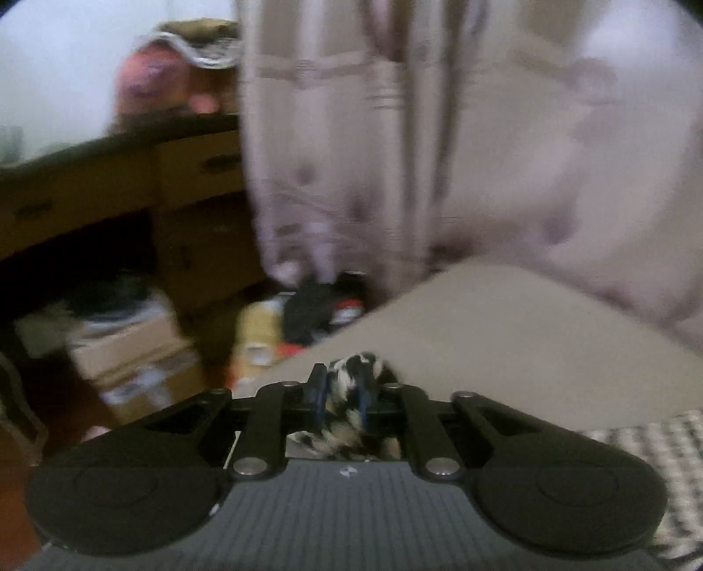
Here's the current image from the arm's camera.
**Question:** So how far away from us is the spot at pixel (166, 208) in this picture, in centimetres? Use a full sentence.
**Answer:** The spot at pixel (166, 208) lies at roughly 65.8 cm from the camera.

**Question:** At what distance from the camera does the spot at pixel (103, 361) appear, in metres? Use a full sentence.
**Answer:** The spot at pixel (103, 361) appears at a camera distance of 0.644 m.

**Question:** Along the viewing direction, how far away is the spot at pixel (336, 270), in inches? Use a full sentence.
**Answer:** The spot at pixel (336, 270) lies at roughly 31.9 in from the camera.

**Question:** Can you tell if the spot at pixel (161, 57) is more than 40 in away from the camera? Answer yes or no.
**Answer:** no

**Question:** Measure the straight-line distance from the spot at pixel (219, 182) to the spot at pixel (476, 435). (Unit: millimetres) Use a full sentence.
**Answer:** A straight line from the spot at pixel (219, 182) to the spot at pixel (476, 435) would be 778 mm long.

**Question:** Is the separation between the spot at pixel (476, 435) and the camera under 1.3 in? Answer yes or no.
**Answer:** no

